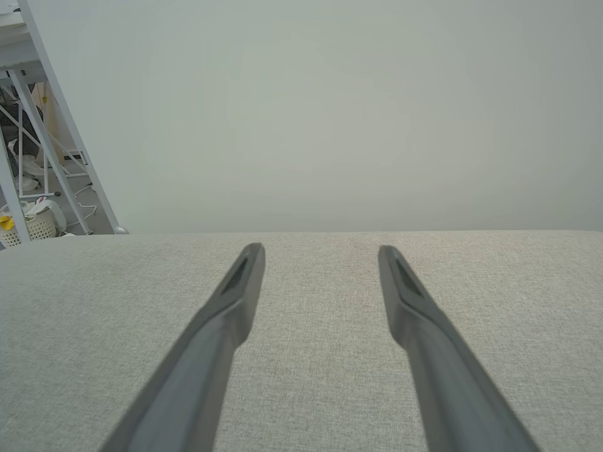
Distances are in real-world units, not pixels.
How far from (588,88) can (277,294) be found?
1.803 ft

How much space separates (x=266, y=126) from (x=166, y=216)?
0.332 meters

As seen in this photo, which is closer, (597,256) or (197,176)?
(597,256)

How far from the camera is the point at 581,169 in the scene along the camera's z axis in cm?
49.2

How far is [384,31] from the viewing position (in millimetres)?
457

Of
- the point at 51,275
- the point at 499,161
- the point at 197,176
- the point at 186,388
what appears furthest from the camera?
the point at 197,176

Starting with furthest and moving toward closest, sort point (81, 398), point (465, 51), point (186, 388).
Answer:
point (465, 51) → point (81, 398) → point (186, 388)

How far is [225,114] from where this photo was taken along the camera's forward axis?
57.9 centimetres

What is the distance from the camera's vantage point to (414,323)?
0.077m

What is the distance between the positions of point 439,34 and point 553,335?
42.5 centimetres

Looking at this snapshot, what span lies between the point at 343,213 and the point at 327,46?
296 millimetres

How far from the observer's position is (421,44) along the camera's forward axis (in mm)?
454

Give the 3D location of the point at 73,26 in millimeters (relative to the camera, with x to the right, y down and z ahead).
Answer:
(-440, -385, 581)

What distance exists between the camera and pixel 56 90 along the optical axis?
2.142 feet

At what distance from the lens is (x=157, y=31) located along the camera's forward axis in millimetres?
543

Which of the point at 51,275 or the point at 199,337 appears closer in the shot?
the point at 199,337

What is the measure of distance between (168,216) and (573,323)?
28.55 inches

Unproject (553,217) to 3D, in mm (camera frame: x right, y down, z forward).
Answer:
(456, -15, 538)

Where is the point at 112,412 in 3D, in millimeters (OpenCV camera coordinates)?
(-136, 135, 221)

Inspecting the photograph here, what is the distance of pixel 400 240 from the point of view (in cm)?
39.1

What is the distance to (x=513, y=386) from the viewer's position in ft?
0.672

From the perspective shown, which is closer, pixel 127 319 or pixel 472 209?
pixel 127 319

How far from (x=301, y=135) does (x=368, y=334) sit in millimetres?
403
